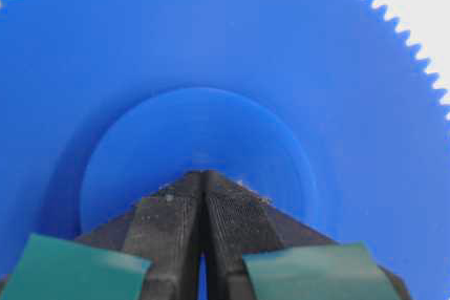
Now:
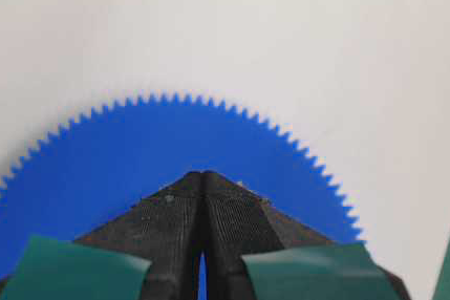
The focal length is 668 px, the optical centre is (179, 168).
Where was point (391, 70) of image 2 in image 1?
out of view
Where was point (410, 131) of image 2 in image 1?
out of view
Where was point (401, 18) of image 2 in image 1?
out of view
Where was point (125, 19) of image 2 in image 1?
out of view
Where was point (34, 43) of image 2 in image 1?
out of view
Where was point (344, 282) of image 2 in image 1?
on the gripper
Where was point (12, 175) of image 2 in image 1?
out of view
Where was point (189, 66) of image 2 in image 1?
out of view
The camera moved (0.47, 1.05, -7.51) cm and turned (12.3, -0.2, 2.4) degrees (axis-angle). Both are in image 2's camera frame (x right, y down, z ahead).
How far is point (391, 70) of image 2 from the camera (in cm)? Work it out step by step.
In image 1: out of view, so can't triangulate
Depth by eye ≈ 28.3 cm
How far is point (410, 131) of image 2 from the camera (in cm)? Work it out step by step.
In image 1: out of view, so can't triangulate
Depth by eye ≈ 27.8 cm
